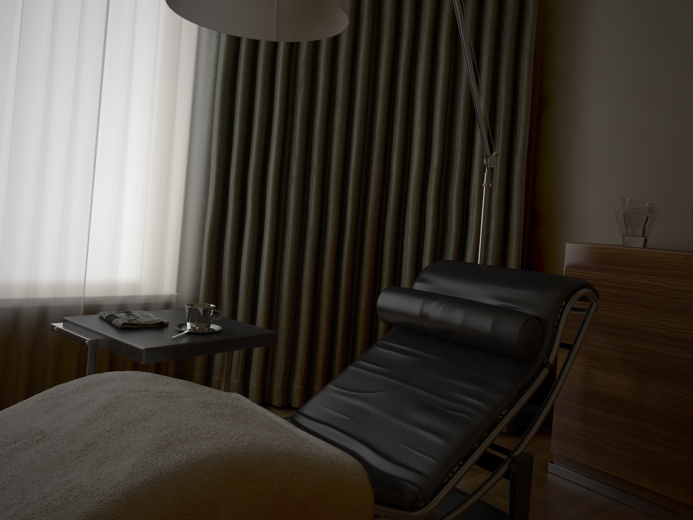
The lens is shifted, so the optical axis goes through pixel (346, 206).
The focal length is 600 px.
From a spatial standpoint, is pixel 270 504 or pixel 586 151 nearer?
pixel 270 504

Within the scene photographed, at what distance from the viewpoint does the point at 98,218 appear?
266 centimetres

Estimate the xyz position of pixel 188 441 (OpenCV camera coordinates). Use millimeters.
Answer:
(-279, 416, 1057)

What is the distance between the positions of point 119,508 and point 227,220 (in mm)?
2030

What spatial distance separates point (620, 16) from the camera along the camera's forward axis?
2679mm

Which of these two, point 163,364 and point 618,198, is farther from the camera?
point 163,364

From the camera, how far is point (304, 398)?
2.81 m

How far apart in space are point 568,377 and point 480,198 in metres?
0.87

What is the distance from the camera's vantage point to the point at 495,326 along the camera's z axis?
1.65 m

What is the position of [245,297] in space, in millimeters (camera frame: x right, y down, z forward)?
(-477, 431, 2821)

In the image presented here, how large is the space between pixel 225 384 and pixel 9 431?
3.50 feet

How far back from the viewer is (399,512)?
1.30 meters

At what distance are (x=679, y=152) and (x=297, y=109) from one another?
65.4 inches

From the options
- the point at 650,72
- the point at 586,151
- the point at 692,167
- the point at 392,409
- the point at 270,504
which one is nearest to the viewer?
the point at 270,504

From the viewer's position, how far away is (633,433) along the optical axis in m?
2.08

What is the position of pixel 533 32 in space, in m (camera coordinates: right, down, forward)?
(0.87, -0.80, 2.77)

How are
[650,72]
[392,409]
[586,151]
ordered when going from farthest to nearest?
[586,151], [650,72], [392,409]

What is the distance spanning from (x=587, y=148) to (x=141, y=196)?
207 centimetres

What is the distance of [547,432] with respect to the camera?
9.10ft

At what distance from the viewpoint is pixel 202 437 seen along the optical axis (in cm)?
107

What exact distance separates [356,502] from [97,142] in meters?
2.00

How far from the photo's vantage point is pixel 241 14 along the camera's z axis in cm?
168
